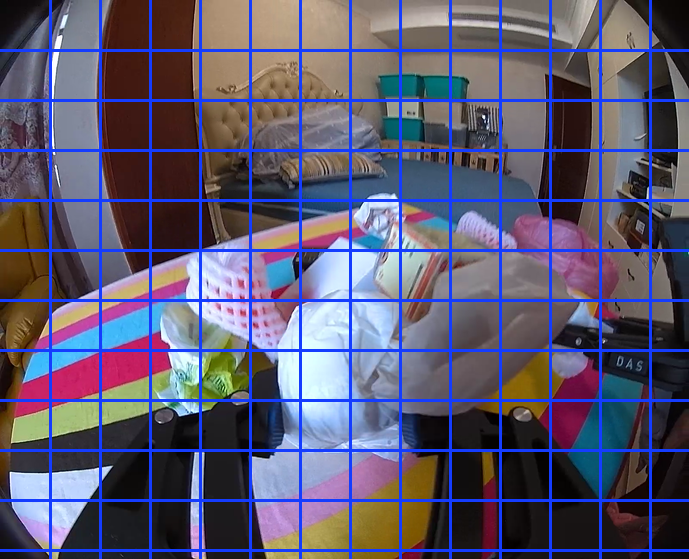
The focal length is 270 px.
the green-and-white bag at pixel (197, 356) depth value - 5.7 in
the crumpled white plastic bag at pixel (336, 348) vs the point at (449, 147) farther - The point at (449, 147)
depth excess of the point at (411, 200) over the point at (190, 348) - 35.0 in
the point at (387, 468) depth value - 5.4 in
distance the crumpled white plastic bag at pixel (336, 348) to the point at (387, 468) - 4.6 in
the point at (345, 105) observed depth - 97.5 in
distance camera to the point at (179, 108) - 18.9 in
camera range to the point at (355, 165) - 54.3 in
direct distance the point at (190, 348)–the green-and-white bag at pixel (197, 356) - 0.4 in
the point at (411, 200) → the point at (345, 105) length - 86.1 in
